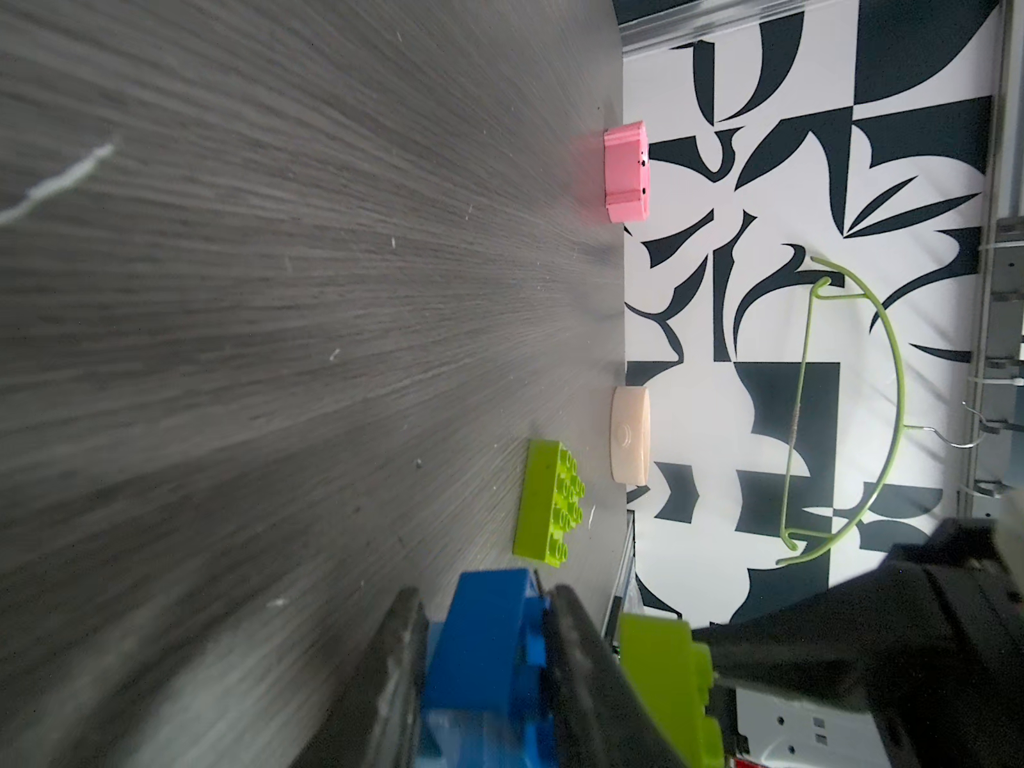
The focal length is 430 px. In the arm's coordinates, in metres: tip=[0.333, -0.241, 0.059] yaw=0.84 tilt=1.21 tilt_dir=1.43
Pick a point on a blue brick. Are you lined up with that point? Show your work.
Blue brick: pixel (484, 632)
Spot straight below the gripper: (478, 612)
Offset right in the picture ≈ -0.005 m
Offset up in the picture ≈ 0.000 m
Picture right, in the arm's axes = (cos(yaw), sin(yaw)) = (cos(0.84), sin(0.84)) = (0.667, 0.745)
Picture up, in the arm's axes = (-sin(yaw), cos(yaw)) = (-0.745, 0.667)
Move = offset right × picture right + offset up × picture up = -0.005 × (0.667, 0.745) + 0.000 × (-0.745, 0.667) = (-0.003, -0.004) m
Goal = tip + move = (0.333, -0.241) + (-0.003, -0.004) = (0.330, -0.245) m
Distance to move = √((-0.003)² + (-0.004)²) = 0.005 m
Lined up (within 0.02 m)? 0.005 < 0.02, so yes
